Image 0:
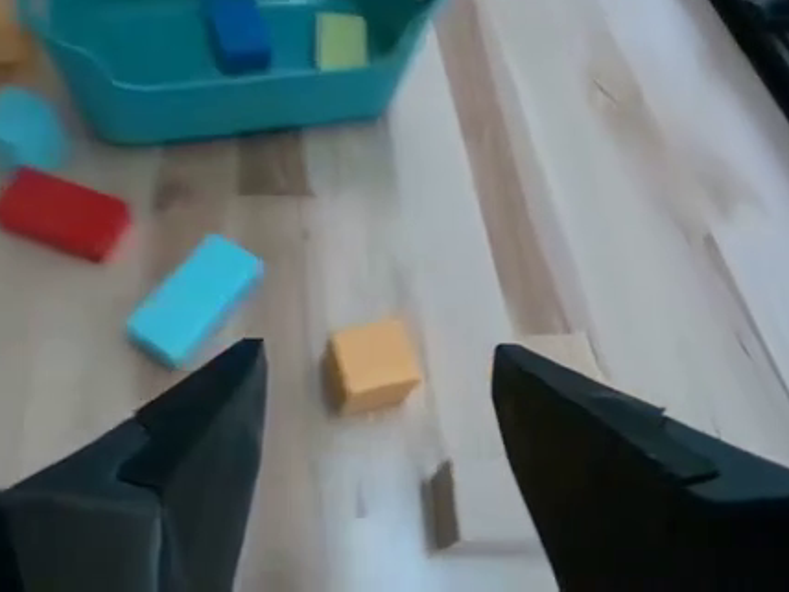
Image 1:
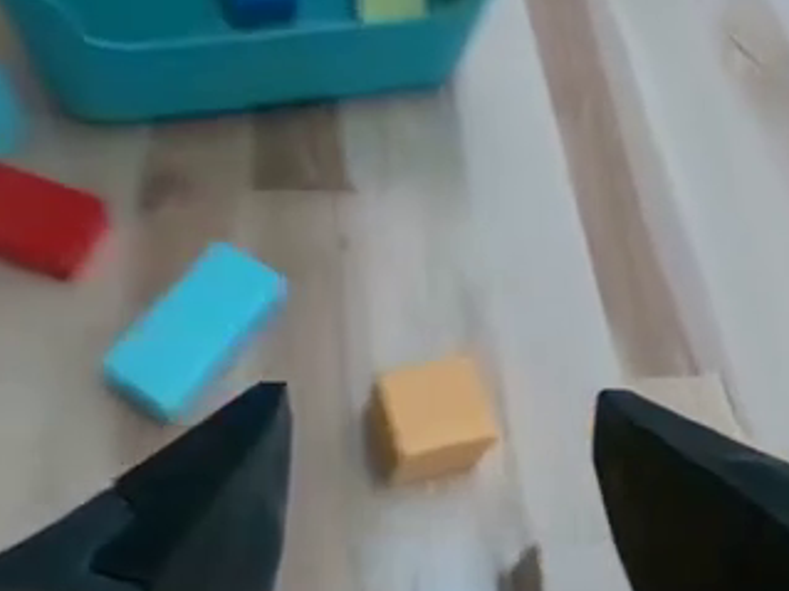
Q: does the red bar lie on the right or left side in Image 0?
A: left
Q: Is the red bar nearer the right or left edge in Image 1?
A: left
